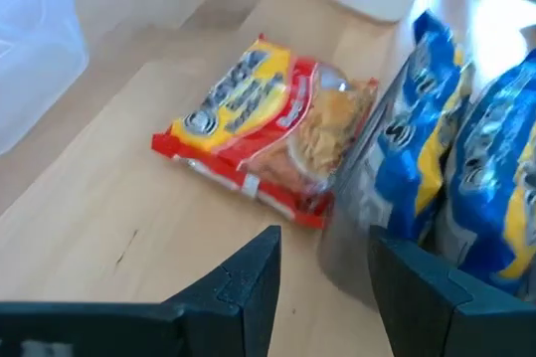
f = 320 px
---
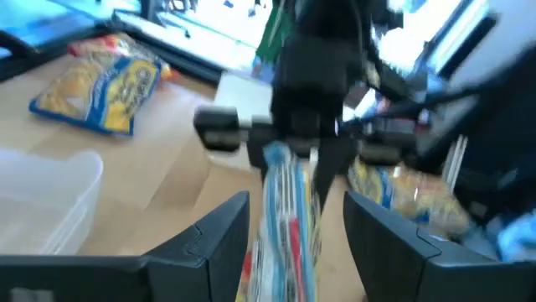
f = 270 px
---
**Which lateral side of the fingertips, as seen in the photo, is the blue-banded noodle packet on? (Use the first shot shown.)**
right

